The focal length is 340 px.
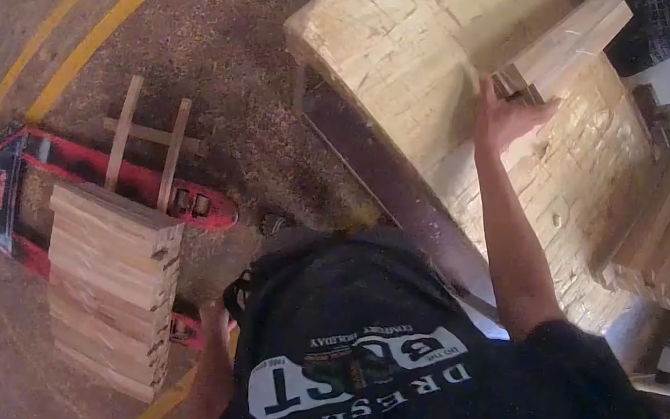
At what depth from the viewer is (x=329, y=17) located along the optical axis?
0.494 meters

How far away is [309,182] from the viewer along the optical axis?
1.368m

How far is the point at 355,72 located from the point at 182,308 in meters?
1.306

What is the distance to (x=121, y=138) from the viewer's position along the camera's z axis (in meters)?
1.116

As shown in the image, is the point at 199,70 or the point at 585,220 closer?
the point at 585,220

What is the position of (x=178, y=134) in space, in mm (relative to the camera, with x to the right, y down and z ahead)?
(-590, -265, 1163)

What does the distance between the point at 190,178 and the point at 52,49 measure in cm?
108.4

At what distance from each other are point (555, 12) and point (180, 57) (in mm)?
1386

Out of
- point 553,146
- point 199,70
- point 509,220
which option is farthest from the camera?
point 199,70

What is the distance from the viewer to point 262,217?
137.3cm

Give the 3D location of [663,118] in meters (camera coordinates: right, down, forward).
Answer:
(0.951, -0.224, 0.611)

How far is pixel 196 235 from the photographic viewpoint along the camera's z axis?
4.389ft

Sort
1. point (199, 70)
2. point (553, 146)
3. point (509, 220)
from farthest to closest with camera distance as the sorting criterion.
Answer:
1. point (199, 70)
2. point (553, 146)
3. point (509, 220)

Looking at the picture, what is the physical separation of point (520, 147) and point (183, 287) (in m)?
1.361

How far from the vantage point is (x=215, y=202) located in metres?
1.332

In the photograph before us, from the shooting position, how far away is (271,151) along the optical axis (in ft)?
4.410

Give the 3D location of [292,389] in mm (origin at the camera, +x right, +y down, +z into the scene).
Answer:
(-36, 148, 251)

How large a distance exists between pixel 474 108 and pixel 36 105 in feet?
6.196

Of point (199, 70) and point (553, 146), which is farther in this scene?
point (199, 70)

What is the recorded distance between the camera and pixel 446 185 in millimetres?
548

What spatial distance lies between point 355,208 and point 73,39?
5.374ft

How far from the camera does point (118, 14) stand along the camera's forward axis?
1213mm
